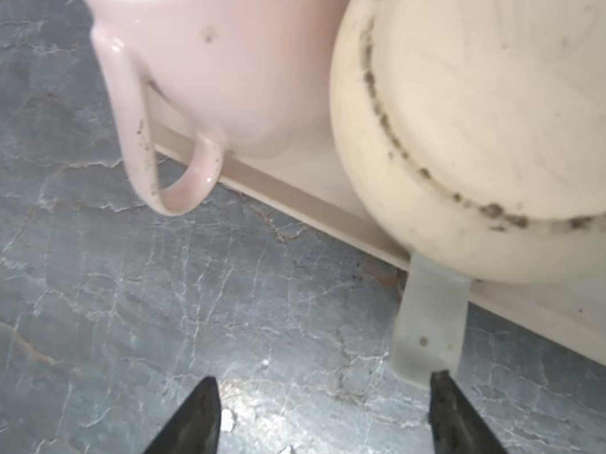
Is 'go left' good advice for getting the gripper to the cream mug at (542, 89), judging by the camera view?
no
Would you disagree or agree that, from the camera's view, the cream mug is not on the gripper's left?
agree
